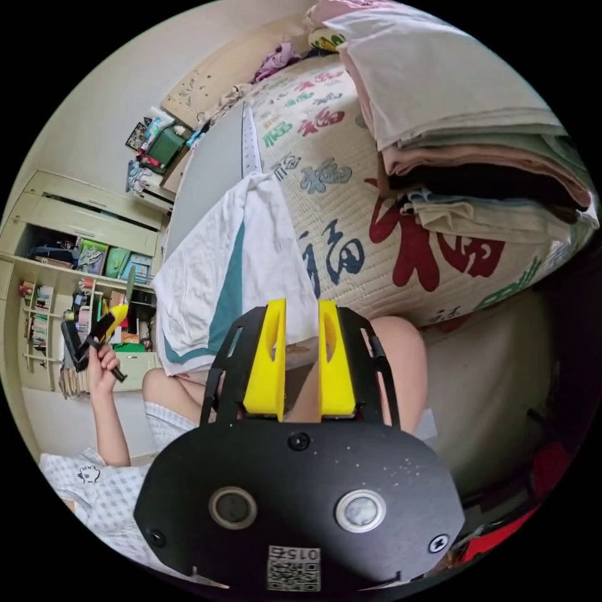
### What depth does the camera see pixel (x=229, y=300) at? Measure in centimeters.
33.3 cm.

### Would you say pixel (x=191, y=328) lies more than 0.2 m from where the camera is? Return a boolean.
True

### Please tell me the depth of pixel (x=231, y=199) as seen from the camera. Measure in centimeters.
39.3 cm.

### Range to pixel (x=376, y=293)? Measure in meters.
0.234 m.

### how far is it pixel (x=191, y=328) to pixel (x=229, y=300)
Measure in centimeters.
16.5 cm.

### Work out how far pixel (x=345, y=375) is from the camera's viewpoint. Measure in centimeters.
7.0 cm.

